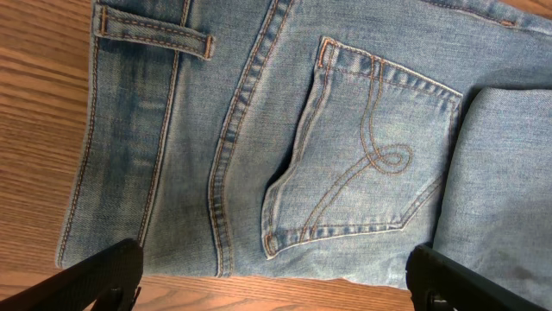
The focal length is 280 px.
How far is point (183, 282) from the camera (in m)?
0.234
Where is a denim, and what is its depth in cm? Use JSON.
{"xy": [279, 107], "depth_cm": 16.0}
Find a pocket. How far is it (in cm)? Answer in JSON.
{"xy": [359, 180], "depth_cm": 20.6}
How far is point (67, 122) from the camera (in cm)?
17.6
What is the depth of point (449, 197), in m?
0.220
